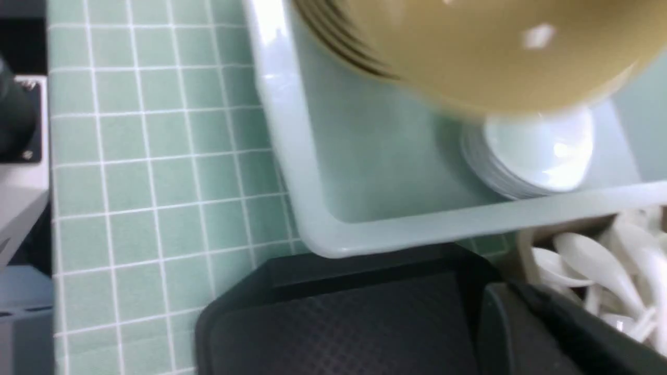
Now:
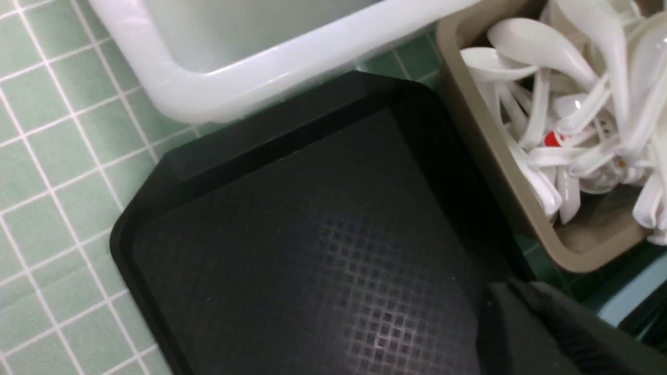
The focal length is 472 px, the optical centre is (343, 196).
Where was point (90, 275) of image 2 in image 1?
[166, 345]
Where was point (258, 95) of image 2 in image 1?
[378, 250]
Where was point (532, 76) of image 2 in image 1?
[586, 287]
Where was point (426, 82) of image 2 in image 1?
[490, 258]
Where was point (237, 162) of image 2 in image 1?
[320, 283]
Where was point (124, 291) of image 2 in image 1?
[191, 368]
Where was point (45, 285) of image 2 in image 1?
[127, 342]
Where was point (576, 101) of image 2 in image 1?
[621, 322]
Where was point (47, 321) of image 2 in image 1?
[118, 374]
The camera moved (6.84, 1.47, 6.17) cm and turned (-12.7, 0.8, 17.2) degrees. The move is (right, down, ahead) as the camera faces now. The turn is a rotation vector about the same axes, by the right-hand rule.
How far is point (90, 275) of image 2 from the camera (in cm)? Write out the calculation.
Same point in image 1: (166, 345)
Lens distortion: small
Without the rotation = (166, 345) rotated by (12.7, -0.8, -17.2) degrees = (203, 281)
Disparity in x = 203 - 90 = 113 px
Pixels from centre = 203 - 343 = -140 px
Depth = (focal length * move right - pixels from centre * move ahead) / disparity = (472 * 6.84 - (-140) * 6.17) / 113 = (3228.48 - (-863.8)) / 113 = 4092.28 / 113 = 36.2 cm
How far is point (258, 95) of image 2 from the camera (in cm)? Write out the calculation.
Same point in image 1: (378, 250)
Lens distortion: small
Without the rotation = (378, 250) rotated by (12.7, -0.8, -17.2) degrees = (370, 135)
Disparity in x = 370 - 258 = 112 px
Pixels from centre = 370 - 343 = 27 px
Depth = (focal length * move right - pixels from centre * move ahead) / disparity = (472 * 6.84 - 27 * 6.17) / 112 = (3228.48 - 166.59) / 112 = 3061.89 / 112 = 27.3 cm
